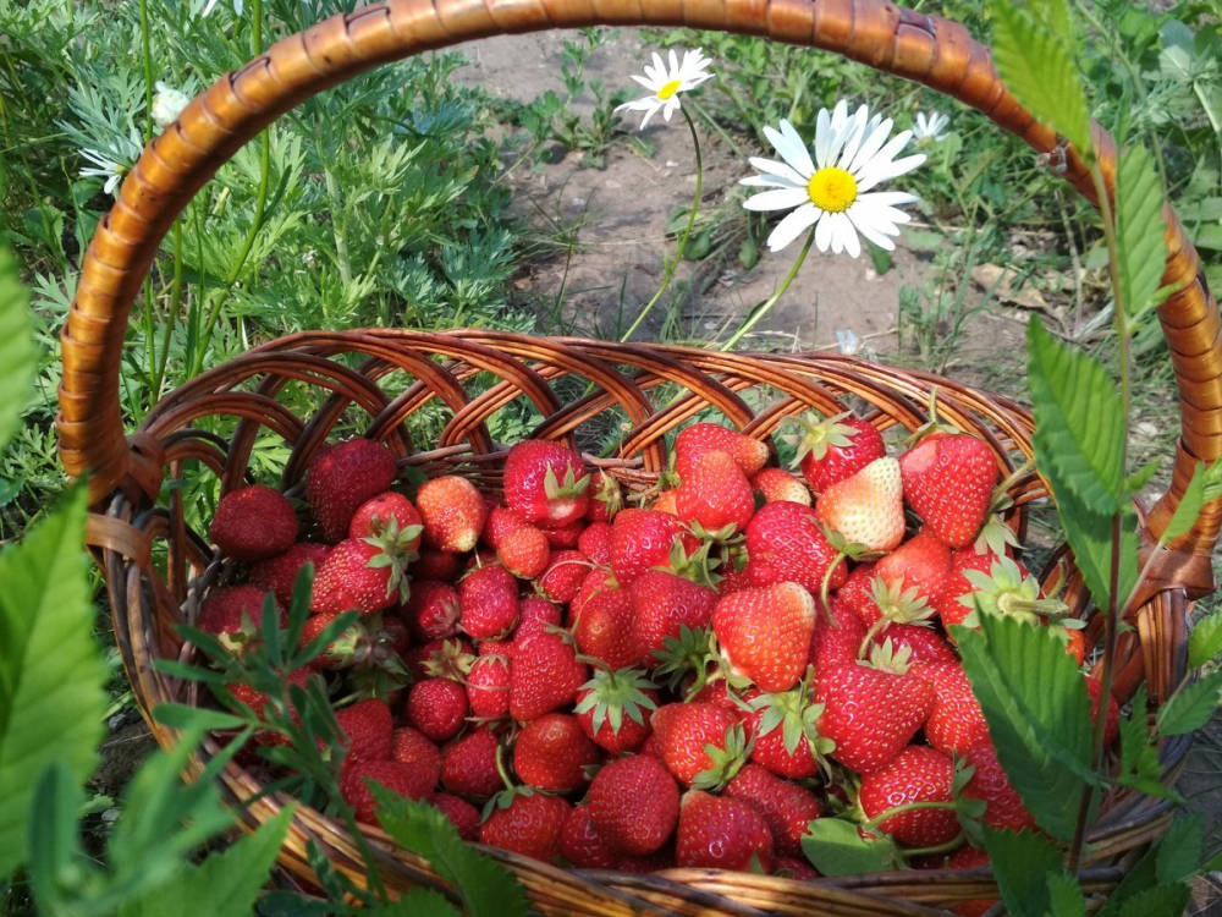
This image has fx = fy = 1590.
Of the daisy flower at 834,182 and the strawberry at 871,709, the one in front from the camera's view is the strawberry.
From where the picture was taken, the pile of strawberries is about forty-nine centimetres away.
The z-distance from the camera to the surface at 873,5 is thirty-nine centimetres.
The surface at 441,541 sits fifty-three centimetres from the camera.
